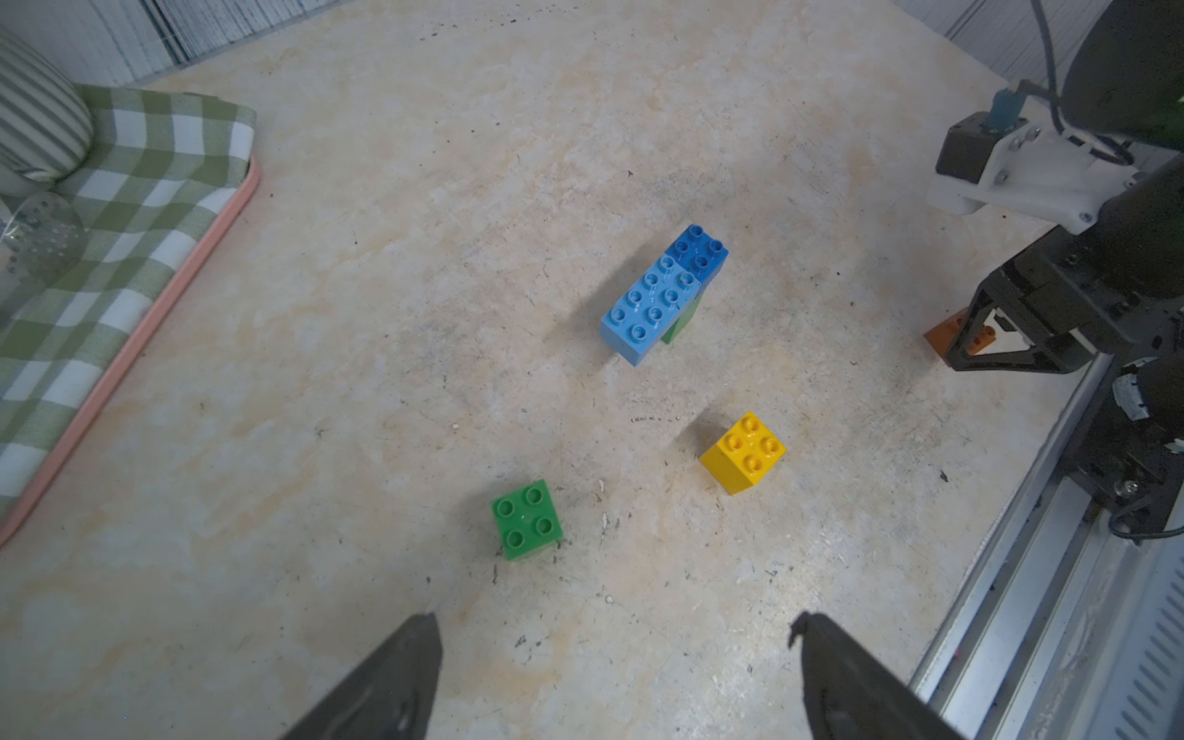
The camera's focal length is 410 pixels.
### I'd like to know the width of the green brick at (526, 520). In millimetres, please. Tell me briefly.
31mm wide.

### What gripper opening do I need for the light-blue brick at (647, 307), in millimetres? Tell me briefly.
My estimate is 32mm.

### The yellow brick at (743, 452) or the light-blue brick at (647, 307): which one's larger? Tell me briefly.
my pick is the light-blue brick

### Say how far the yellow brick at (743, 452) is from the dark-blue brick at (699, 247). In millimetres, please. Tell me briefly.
They're about 127mm apart.

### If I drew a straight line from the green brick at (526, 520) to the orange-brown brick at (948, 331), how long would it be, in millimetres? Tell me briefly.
341mm

